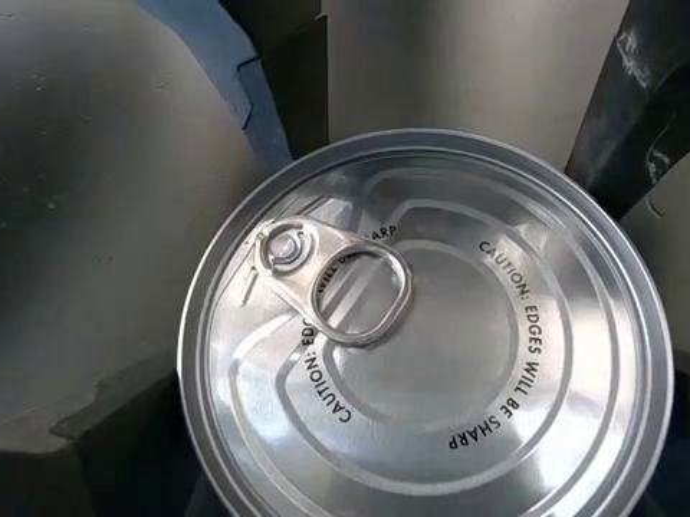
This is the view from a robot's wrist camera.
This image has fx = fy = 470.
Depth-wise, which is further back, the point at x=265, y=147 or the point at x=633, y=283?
the point at x=265, y=147
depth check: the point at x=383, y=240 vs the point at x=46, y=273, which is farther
the point at x=46, y=273
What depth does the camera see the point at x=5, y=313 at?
126 mm
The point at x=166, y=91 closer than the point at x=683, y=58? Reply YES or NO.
NO
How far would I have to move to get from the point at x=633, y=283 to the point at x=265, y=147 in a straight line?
77 mm
